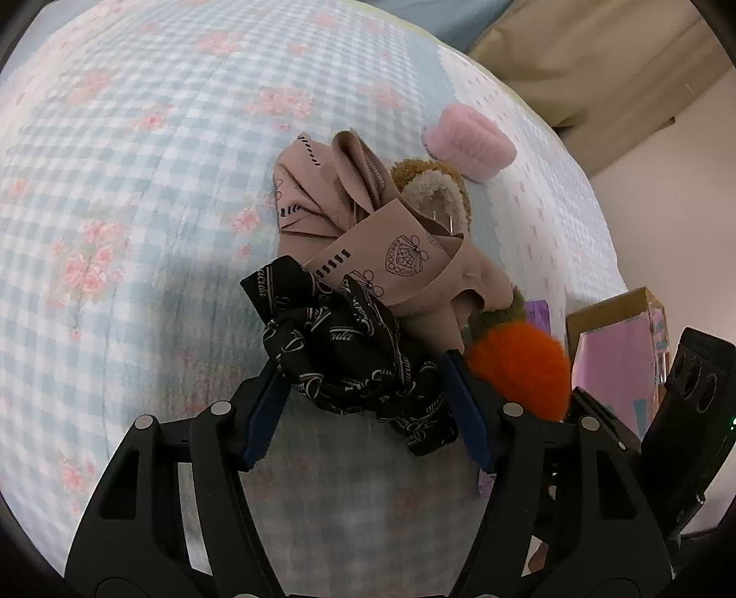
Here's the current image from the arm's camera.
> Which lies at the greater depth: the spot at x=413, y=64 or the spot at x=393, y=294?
the spot at x=413, y=64
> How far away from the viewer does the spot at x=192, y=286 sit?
0.12 m
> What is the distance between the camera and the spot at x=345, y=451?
0.12 m
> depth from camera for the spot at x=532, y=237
0.29 m
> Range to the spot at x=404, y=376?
0.10 m
